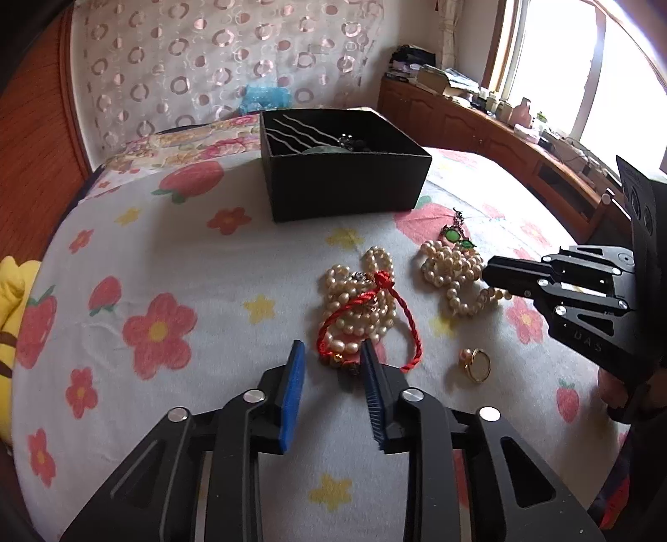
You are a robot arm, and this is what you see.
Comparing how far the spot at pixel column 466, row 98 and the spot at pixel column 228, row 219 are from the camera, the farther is the spot at pixel column 466, row 98.
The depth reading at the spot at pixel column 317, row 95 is 64.3 inches.
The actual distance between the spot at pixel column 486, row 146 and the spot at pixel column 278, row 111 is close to 55.5 inches.
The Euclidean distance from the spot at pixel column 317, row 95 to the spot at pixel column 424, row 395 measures 86.0 inches.
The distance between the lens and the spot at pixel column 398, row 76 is 61.0 inches.
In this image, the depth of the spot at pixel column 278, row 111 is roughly 8.8 inches.
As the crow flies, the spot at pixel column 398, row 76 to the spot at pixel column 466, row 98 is 25.9 inches.
